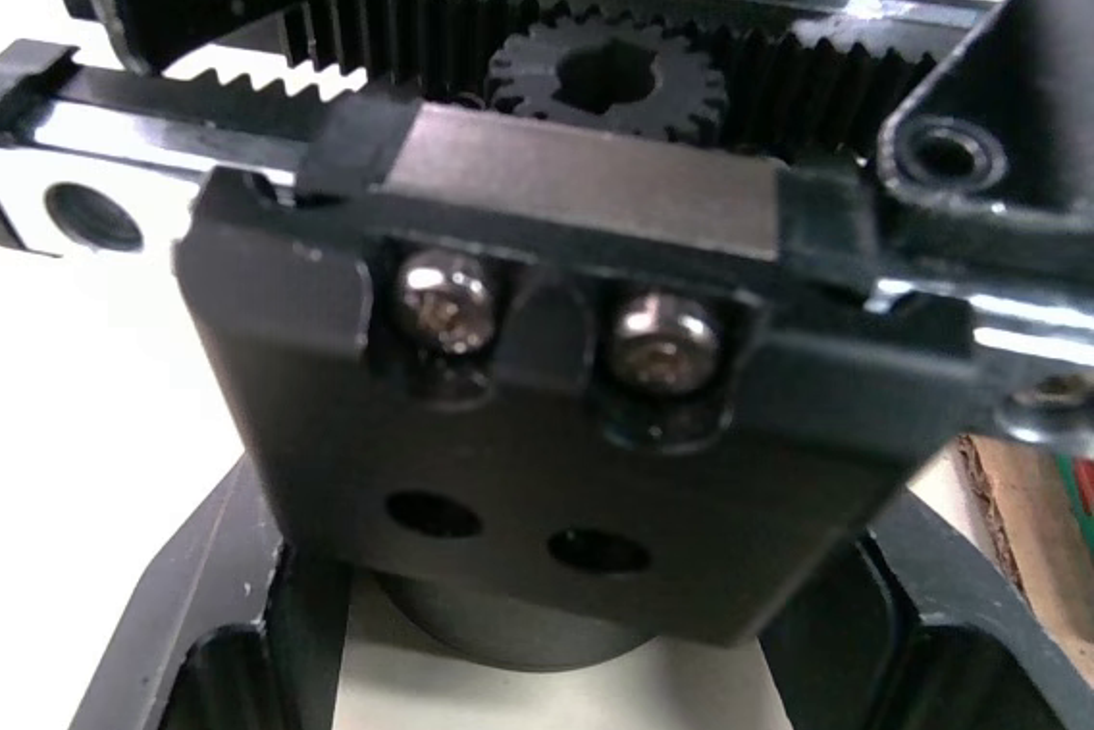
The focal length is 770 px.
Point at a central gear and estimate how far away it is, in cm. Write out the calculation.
Position in the image: (603, 74)
Edges: (494, 55), (724, 93)
Apparent size = √((724 − 494)² + (93 − 55)²) = 233 px
Physical size ≈ 1.6 cm
Depth = focal length × physical size ÷ apparent size = 770 × 1.6 ÷ 233 = 5.3 cm
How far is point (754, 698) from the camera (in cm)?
8.3
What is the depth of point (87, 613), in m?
0.08
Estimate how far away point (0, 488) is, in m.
0.09
